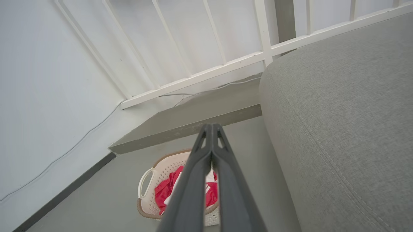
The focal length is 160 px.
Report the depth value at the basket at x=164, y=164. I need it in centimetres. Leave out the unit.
58.5
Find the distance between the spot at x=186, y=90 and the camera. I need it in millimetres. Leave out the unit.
1072
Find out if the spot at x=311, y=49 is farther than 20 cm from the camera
Yes.
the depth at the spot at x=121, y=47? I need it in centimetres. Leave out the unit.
84.4
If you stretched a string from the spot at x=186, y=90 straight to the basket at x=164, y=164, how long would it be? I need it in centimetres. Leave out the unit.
59.8
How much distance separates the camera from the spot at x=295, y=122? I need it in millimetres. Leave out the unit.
282
